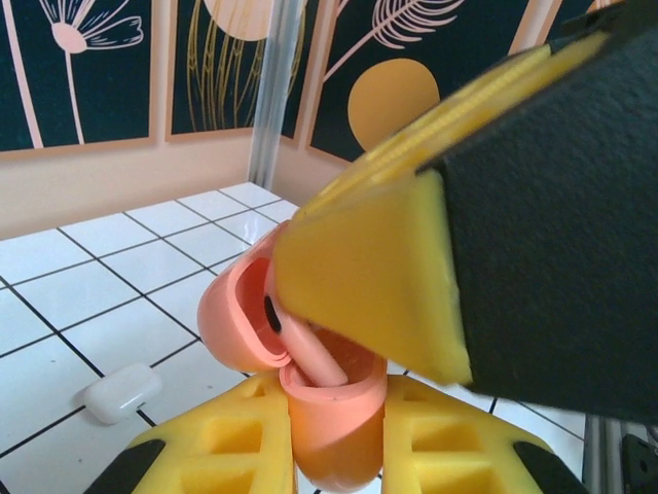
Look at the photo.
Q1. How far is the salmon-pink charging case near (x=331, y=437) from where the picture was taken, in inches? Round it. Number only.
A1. 3

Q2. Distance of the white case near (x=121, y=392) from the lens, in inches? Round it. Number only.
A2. 14

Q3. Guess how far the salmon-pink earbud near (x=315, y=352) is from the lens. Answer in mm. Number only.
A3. 79

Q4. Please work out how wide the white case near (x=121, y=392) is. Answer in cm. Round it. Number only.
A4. 4

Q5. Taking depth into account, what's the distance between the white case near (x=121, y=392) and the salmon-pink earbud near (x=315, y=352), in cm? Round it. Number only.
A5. 35

